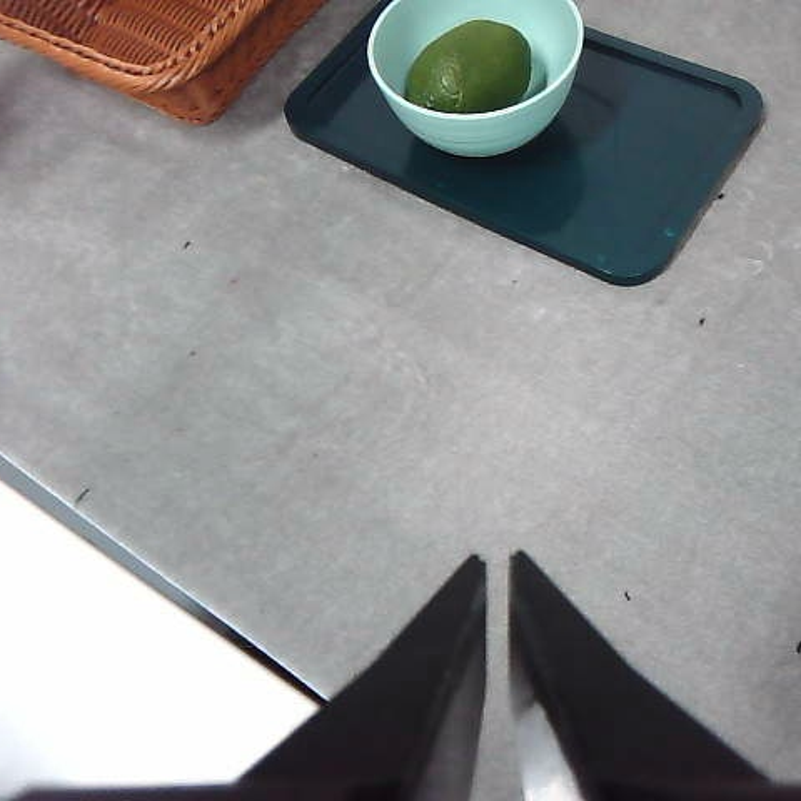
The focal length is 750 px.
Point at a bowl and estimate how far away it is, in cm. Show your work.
Position in the image: (553, 25)
Edge pixels: (374, 78), (573, 78)
Apparent size = 573 - 374 = 199 px
True size ≈ 11.0 cm
Depth = focal length * true size / apparent size = 750 * 11.0 / 199 = 41.5 cm
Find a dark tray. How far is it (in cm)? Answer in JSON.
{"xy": [608, 191], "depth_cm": 43.7}
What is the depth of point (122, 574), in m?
0.361
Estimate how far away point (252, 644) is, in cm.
34.4
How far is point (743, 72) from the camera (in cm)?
47.3
